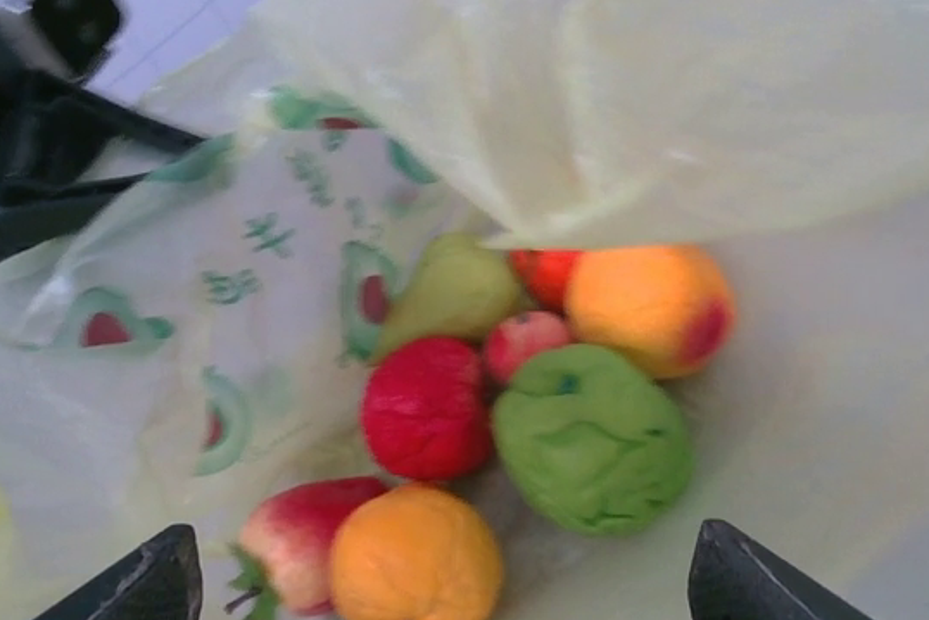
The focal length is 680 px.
(1) If this photo were rotated 90 degrees counterclockwise, would the strawberry near 294,539 be below or above the green apple near 593,439?
Solution: Below.
(2) Suppose the green apple near 593,439 slid a tiny bit left within the picture. Would its on-screen distance from the pear near 453,292 grow?
Solution: No.
(3) Is the gripper's left side, from the camera's view, the side facing the strawberry near 294,539?
Solution: Yes.
(4) Trimming the image upward from its lower edge, which of the strawberry near 294,539 or the green apple near 593,439 is the first to be trimmed off?
Solution: The strawberry.
(5) A curtain is raised over the photo from its bottom edge. Which of the strawberry near 294,539 or the pear near 453,292 gets covered first?
Solution: The strawberry.
